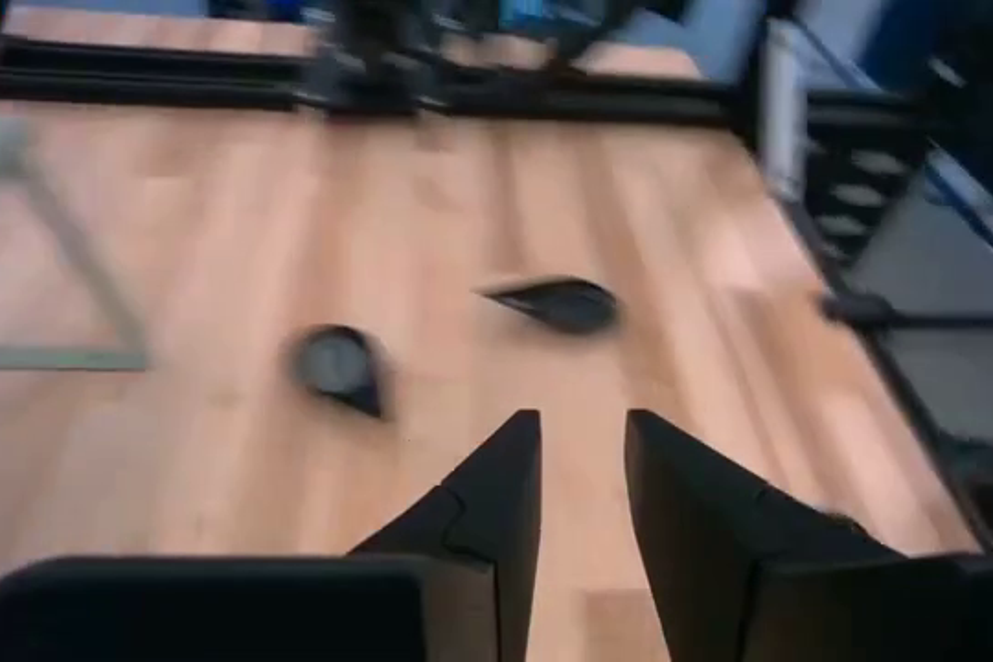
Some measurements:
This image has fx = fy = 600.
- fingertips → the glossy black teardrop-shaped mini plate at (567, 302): 294mm
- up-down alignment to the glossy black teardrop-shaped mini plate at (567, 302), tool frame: 60mm down
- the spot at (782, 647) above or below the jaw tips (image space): below
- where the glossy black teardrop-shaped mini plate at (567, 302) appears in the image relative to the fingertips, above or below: above
